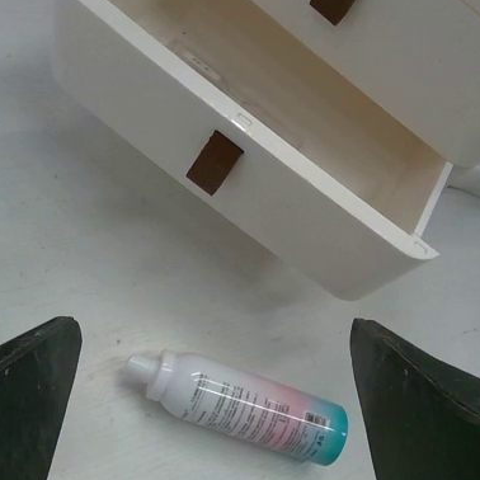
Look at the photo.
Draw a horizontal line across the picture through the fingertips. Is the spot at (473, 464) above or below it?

below

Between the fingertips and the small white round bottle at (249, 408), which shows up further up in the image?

the fingertips

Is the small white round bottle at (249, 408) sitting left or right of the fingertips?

right

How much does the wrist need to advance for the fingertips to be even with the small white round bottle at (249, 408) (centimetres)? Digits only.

5.6

